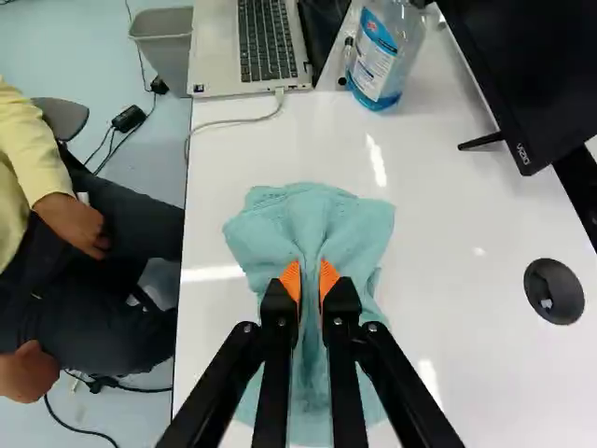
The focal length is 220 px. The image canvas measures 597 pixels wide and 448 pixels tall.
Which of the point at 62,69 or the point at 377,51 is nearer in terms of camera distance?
the point at 377,51

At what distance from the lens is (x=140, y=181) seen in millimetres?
1233

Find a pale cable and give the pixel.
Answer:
(233, 122)

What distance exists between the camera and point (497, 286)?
295 millimetres

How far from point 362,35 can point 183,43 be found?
4.024 feet

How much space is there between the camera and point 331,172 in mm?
351

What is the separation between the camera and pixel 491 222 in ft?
1.072

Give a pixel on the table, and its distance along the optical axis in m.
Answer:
[466, 372], 0.260 m

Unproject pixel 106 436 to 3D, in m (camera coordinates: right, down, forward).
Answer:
(-0.799, 0.810, 0.846)

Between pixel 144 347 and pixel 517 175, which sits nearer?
pixel 517 175

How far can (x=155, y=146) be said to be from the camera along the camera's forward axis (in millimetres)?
1305

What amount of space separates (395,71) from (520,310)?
371 mm

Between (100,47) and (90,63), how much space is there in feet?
0.605

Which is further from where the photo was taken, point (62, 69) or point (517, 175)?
point (62, 69)

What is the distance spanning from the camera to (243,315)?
0.278m

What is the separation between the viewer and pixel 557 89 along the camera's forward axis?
250 mm

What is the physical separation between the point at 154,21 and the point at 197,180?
1.484 meters

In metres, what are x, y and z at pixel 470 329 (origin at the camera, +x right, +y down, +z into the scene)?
(0.205, 0.121, 0.277)

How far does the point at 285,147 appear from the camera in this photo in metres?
0.365
